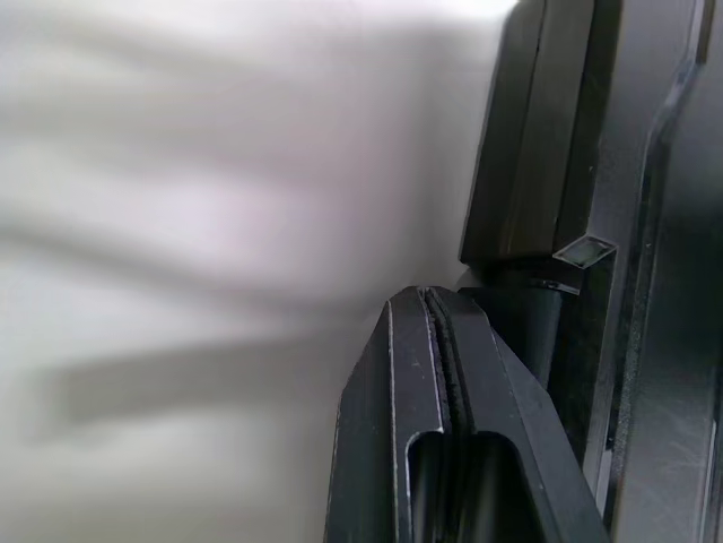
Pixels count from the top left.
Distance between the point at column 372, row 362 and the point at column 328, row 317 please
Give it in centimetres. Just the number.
2.8
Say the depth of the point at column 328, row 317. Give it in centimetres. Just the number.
9.5
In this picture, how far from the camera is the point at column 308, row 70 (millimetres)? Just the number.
101
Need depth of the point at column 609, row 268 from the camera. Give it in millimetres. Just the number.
75
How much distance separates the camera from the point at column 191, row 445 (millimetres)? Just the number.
84
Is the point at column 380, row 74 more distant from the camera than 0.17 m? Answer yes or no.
no
